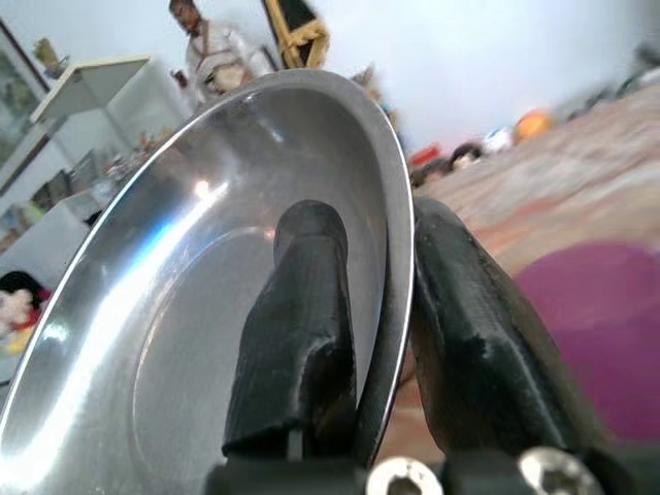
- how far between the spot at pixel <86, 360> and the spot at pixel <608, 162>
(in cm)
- roughly 55 cm
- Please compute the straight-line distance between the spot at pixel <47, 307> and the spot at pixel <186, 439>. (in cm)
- Approximately 11 cm.
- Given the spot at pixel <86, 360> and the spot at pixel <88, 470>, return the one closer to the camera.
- The nearer one is the spot at pixel <88, 470>.
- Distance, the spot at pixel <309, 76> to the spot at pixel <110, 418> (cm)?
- 16 cm or so.
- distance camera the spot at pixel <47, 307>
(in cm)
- Roughly 20 cm.
